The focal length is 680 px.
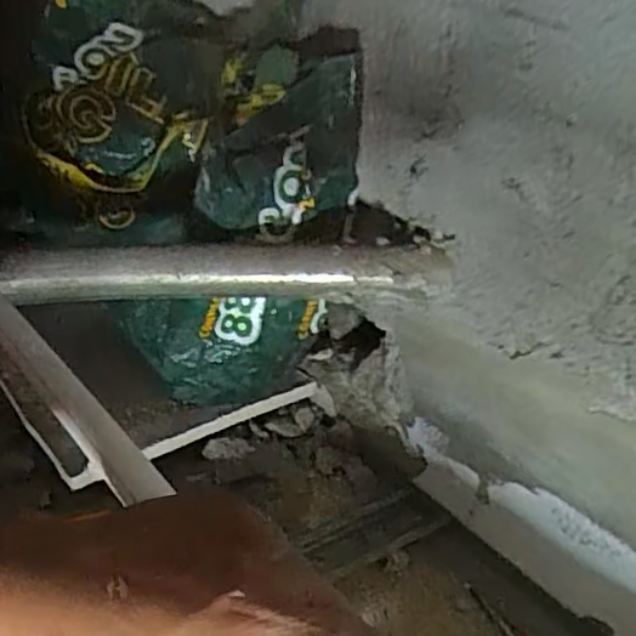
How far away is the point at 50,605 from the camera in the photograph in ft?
0.59

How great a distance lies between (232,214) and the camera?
582 millimetres

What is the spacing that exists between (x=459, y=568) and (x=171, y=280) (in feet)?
1.08

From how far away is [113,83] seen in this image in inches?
24.73

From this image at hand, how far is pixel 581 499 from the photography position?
494 millimetres

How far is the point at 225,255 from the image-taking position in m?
0.54

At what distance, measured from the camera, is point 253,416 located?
679 mm

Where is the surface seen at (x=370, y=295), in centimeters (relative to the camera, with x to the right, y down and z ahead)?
(3.3, -1.0, 54.7)

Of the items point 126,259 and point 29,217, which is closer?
point 126,259

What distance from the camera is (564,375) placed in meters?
0.49

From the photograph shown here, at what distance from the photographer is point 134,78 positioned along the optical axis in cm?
62.6

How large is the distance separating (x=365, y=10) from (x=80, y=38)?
9.09 inches

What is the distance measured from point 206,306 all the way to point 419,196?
0.20 meters

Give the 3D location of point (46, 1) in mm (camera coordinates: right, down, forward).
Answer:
(-217, -235, 565)

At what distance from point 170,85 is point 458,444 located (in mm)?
388

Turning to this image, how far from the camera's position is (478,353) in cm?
54.5

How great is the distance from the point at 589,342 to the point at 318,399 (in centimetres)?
30.7

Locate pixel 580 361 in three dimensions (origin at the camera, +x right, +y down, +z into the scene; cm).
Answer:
(16.2, 3.6, 48.0)

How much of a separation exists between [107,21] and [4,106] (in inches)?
5.05
